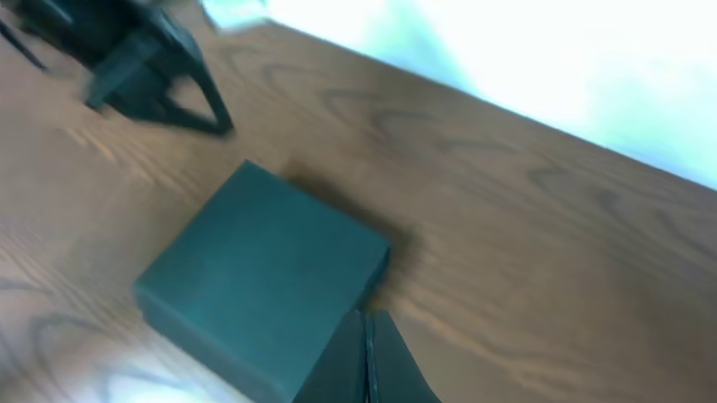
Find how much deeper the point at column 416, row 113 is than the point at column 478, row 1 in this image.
Roughly 10.6 centimetres
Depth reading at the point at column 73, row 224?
Roughly 55.0 centimetres
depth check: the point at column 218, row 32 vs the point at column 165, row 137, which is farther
The point at column 218, row 32
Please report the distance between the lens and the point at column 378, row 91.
Roughly 63.8 centimetres
